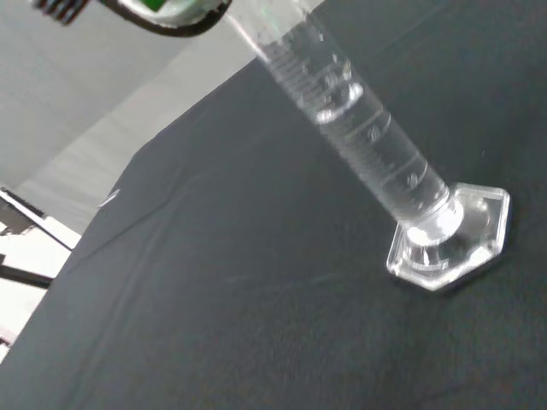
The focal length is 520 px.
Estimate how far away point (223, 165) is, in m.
0.553
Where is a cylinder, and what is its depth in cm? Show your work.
Location: (295, 47)
Endpoints: (322, 134), (373, 94)
Apparent size = sqrt((373 - 322)^2 + (134 - 94)^2) = 65 px
Physical size ≈ 2.5 cm
Distance from the camera = focal length * physical size / apparent size = 520 * 2.5 / 65 = 20.0 cm
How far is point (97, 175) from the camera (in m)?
2.083
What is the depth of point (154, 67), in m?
1.759
